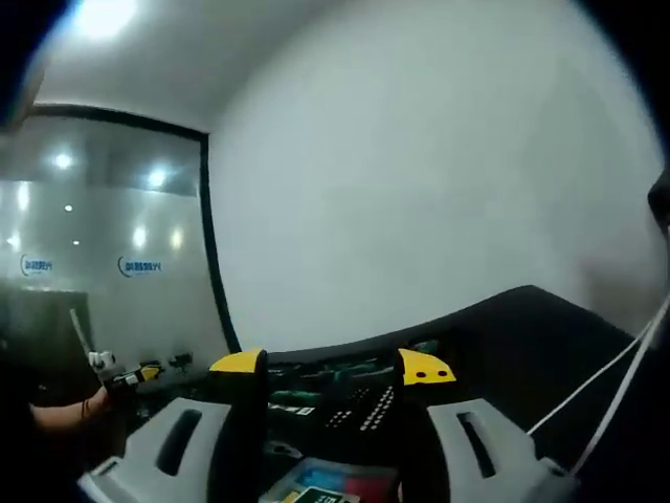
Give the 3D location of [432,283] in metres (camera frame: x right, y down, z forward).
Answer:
(0.265, 0.086, 0.538)

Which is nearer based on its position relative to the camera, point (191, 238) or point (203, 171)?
point (191, 238)

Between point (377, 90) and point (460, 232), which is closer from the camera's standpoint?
point (460, 232)

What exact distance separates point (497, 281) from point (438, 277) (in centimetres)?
16.6

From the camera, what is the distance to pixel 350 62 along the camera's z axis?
0.65 m

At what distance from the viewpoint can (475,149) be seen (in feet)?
1.49

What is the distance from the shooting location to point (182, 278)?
0.95 m

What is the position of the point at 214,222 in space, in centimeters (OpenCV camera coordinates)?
(-68.8, -16.4, 116.1)

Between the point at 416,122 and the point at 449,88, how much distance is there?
0.17 meters

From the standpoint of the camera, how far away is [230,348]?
101.9 cm

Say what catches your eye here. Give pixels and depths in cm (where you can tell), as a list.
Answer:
- white cable [625, 384]
- coloured card [330, 483]
- toolbox [352, 386]: 23.7 cm

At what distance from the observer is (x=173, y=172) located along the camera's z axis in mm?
1064

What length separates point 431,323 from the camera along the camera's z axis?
484mm

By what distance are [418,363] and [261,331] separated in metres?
0.96

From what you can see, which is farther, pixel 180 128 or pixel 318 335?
pixel 180 128

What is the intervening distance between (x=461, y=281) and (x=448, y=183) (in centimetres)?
25.4

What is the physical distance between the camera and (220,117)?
4.015 ft

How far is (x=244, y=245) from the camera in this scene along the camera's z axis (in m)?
0.97
